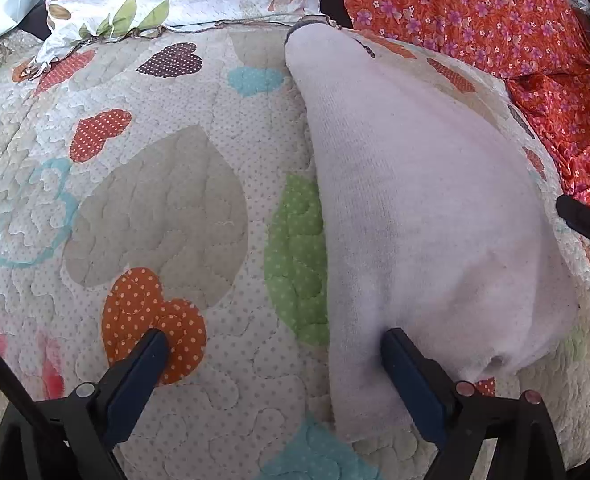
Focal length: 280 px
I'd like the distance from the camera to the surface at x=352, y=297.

approx. 0.112 m

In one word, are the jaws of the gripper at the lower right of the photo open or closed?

Open

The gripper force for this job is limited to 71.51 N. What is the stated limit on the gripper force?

71.51 N

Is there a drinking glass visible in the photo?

No, there is not.

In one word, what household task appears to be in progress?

Folding

